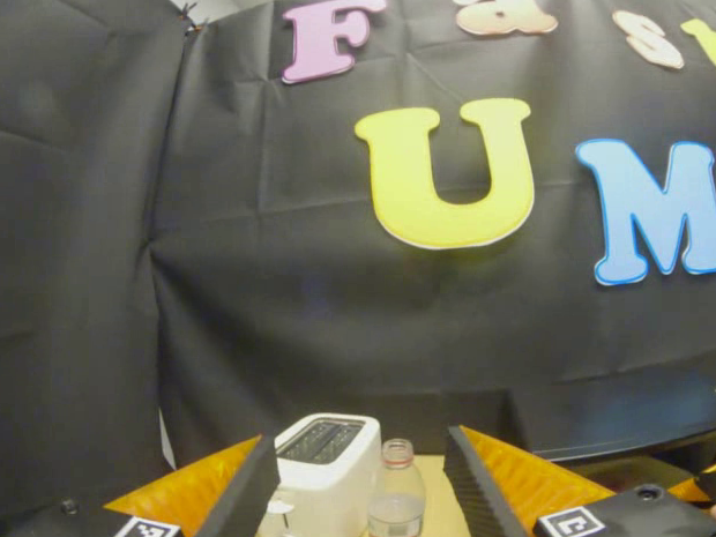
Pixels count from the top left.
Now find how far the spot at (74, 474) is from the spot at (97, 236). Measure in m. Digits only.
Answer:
0.546
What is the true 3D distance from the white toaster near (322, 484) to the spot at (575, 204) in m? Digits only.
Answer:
0.656
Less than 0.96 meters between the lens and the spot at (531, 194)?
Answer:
Yes.
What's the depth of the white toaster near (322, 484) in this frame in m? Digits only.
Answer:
0.337
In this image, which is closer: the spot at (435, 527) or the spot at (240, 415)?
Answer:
spot at (435, 527)
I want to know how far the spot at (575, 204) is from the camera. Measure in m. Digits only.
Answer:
0.600
